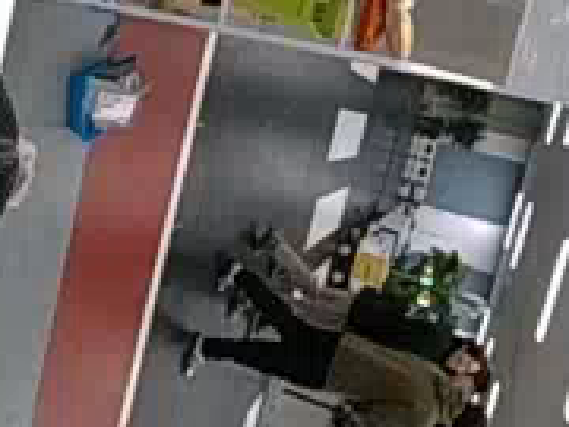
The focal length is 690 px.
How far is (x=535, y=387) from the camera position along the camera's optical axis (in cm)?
814.6

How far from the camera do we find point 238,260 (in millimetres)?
4682

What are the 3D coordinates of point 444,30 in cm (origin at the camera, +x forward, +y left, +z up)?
(201.9, -47.3, 54.7)

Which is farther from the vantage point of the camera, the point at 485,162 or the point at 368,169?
the point at 485,162

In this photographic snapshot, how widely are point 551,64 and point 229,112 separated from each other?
2.336m

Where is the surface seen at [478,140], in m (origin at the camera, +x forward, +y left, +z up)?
(13.547, -3.786, 1.448)

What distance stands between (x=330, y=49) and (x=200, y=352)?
3286 mm

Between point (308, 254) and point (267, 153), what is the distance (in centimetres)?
265.2

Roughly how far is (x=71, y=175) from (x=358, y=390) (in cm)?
274.4

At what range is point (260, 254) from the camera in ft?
17.075

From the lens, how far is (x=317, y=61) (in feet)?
17.416

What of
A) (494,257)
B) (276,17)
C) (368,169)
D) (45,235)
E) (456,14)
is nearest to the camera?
(276,17)

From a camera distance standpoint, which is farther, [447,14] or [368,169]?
[368,169]

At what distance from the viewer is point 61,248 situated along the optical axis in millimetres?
2413

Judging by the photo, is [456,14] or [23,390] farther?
[23,390]

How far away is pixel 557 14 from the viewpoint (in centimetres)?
151.2

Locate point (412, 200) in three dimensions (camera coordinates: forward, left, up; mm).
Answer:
(13430, -2452, 271)

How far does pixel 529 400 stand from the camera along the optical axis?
836.0 cm

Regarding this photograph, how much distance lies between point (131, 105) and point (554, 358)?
21.596 ft

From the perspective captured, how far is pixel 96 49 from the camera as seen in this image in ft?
7.273

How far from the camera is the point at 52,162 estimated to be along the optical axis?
2.179 meters

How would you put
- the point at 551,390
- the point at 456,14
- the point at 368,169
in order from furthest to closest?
the point at 368,169, the point at 551,390, the point at 456,14

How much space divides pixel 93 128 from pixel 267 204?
2860 millimetres
